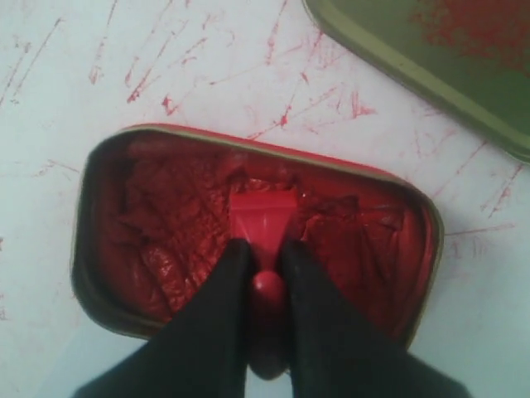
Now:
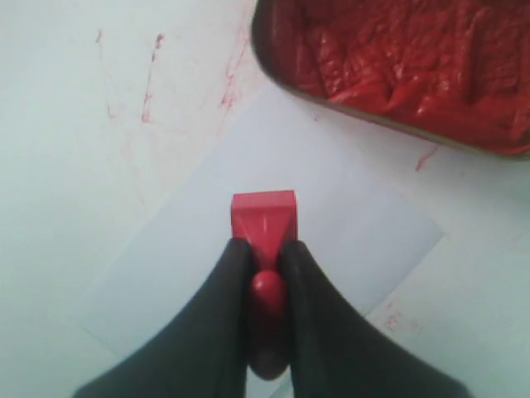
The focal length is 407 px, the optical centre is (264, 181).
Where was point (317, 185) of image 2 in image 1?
hidden
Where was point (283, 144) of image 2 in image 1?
hidden
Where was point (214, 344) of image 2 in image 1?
on the gripper
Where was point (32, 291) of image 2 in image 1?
out of view
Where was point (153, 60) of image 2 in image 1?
out of view
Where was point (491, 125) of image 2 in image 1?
hidden
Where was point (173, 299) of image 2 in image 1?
out of view
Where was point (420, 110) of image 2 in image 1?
hidden
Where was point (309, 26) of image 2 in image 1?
[144, 246]
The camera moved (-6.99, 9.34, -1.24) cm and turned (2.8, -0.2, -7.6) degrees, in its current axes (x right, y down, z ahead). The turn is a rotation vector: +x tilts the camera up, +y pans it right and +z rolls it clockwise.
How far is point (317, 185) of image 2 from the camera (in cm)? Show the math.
Match in image 1: hidden, so can't triangulate
Depth by eye: about 19.3 cm
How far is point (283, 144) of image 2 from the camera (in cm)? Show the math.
Match in image 1: hidden, so can't triangulate
Depth by eye: about 19.1 cm
